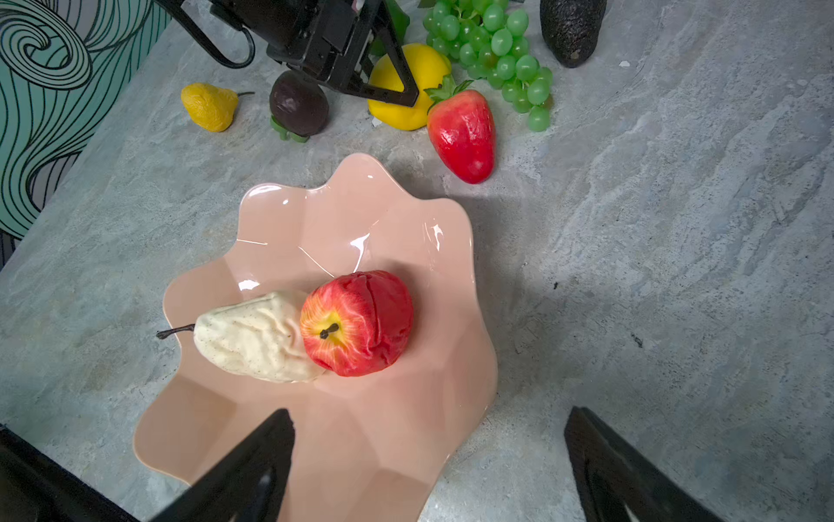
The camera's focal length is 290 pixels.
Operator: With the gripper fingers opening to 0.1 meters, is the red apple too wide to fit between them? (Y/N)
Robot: N
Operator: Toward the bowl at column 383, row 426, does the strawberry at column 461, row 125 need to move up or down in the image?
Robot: Down
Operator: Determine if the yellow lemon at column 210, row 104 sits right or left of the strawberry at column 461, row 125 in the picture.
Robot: Left
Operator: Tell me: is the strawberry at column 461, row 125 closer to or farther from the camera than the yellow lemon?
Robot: Closer
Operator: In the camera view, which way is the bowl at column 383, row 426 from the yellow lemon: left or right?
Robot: Right
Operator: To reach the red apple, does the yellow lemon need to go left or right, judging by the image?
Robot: Right
